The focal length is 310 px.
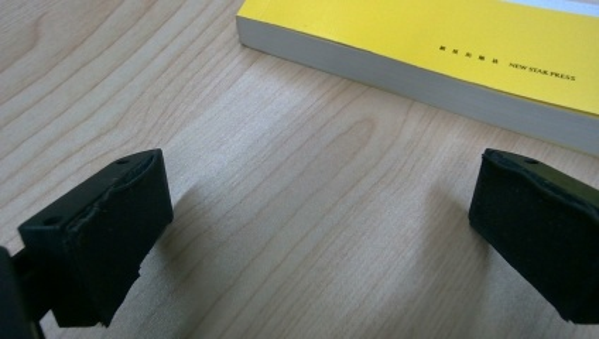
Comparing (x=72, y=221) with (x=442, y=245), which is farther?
(x=442, y=245)

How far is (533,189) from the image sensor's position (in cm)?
6.6

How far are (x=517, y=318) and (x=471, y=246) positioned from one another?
0.022 metres

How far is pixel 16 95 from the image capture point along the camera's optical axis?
4.38 inches

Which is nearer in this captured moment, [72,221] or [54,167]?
[72,221]

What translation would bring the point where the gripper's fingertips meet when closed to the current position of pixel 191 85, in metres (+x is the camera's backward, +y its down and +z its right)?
(-0.002, -0.033, -0.050)

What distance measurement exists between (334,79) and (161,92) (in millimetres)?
64

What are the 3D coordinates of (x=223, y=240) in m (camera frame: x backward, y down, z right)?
(-0.093, 0.022, -0.023)

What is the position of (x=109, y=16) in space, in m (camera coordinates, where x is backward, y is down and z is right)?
(-0.127, -0.064, -0.079)

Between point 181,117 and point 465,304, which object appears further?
point 181,117

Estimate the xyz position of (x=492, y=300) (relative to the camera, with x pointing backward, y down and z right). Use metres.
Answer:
(-0.087, 0.037, 0.055)

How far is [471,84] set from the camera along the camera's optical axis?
10.0 centimetres

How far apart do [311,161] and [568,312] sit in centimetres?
7.3

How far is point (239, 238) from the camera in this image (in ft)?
0.306

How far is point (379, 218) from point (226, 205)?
48 millimetres

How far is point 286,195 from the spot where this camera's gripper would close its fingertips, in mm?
20

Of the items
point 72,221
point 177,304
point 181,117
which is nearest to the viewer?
point 72,221

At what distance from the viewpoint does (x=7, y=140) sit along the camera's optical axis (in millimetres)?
104

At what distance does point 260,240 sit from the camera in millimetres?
93

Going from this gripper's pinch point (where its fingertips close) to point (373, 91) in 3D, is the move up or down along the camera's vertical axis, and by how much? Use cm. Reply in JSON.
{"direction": "up", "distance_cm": 3.1}

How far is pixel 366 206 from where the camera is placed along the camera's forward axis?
0.097m

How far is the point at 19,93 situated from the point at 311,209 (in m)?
0.115

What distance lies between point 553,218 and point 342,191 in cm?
5.3

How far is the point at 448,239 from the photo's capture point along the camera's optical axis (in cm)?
9.3

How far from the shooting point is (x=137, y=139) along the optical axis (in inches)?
4.15

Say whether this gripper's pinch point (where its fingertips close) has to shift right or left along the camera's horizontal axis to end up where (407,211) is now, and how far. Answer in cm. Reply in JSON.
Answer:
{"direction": "right", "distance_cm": 2.4}

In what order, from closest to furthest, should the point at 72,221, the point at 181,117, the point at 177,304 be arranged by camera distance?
the point at 72,221, the point at 177,304, the point at 181,117
